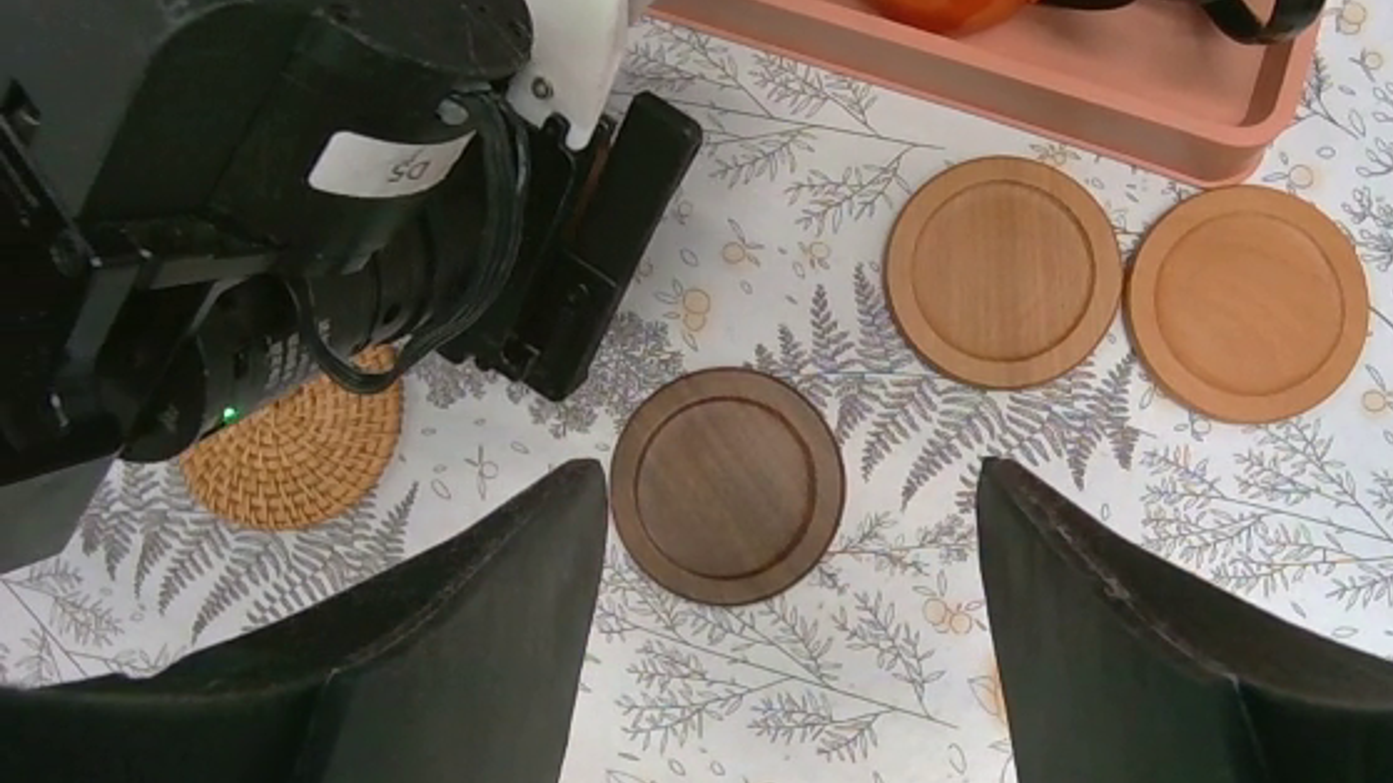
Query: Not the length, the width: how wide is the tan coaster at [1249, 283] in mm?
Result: around 89 millimeters
